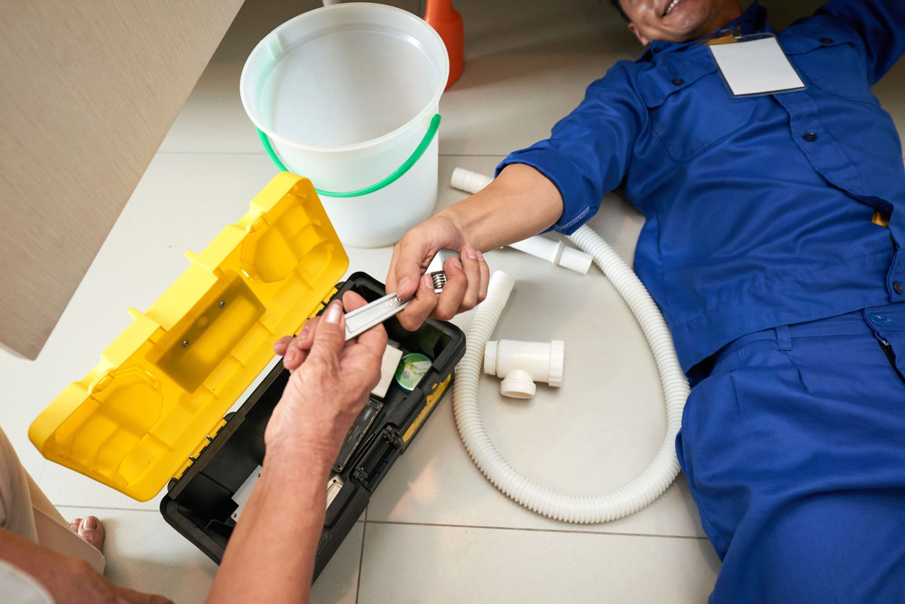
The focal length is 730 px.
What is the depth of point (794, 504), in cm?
69.6
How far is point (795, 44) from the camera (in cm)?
91.9
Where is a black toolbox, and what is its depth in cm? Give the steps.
Location: (355, 473)
Edge pixels: (176, 530), (464, 345)
Size in the image = √((464 - 176)² + (530 - 345)²) = 342 px
Actual size ≈ 36.8 cm
Depth = focal length · actual size / size in the image = 730 · 36.8 / 342 = 78.5 cm
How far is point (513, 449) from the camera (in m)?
0.881
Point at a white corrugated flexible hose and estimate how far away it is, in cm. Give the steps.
Location: (667, 374)
Edge pixels: (485, 176), (596, 521)
Size in the image = √((596 - 485)² + (521 - 176)²) = 362 px
Actual size ≈ 43.2 cm
Depth = focal length · actual size / size in the image = 730 · 43.2 / 362 = 87.1 cm
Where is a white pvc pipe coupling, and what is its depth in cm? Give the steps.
Location: (525, 365)
Edge pixels: (484, 366), (562, 363)
Size in the image = √((562 - 484)² + (366 - 363)²) = 78 px
Actual size ≈ 9.5 cm
Depth = focal length · actual size / size in the image = 730 · 9.5 / 78 = 88.9 cm
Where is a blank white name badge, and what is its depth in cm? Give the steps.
Location: (755, 66)
Edge pixels: (710, 50), (803, 82)
Size in the image = √((803 - 710)² + (82 - 50)²) = 98 px
Actual size ≈ 12.0 cm
Depth = focal length · actual size / size in the image = 730 · 12.0 / 98 = 89.4 cm
